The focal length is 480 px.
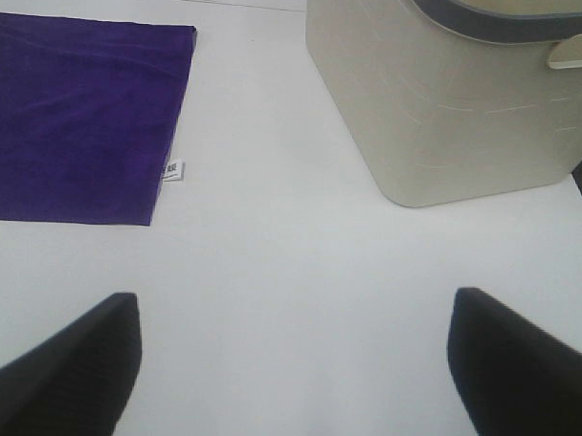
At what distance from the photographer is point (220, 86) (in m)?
0.542

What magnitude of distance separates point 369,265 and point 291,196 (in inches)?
3.90

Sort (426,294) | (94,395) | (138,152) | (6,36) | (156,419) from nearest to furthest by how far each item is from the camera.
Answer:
(94,395)
(156,419)
(426,294)
(138,152)
(6,36)

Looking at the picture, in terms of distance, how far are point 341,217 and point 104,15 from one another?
0.420 m

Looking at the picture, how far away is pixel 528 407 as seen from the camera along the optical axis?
87mm

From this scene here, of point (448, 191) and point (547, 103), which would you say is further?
point (448, 191)

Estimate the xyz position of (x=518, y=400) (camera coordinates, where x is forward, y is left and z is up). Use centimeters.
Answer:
(9.1, -4.2, -3.4)

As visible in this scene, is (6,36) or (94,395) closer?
(94,395)

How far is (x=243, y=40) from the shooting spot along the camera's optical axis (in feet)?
1.957

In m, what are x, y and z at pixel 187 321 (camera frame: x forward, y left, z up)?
(0.374, 0.080, -0.080)

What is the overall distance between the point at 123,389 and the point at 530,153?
1.307 feet

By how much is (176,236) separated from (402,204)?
0.681 feet

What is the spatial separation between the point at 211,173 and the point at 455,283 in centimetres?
24.4

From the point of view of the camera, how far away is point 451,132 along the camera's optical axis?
36.1cm

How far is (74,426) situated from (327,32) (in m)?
0.479

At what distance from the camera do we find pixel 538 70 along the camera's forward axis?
32.1 centimetres

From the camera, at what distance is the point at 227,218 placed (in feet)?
1.422

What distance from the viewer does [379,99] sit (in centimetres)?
41.1

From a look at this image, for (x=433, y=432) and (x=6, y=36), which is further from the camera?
(x=6, y=36)

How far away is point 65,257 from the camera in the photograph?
401mm

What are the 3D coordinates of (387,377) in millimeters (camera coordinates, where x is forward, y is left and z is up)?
(357, -70, -116)

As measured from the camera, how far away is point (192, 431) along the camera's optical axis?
1.076 ft

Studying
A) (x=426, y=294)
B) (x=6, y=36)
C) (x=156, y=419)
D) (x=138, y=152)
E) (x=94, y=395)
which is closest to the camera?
(x=94, y=395)
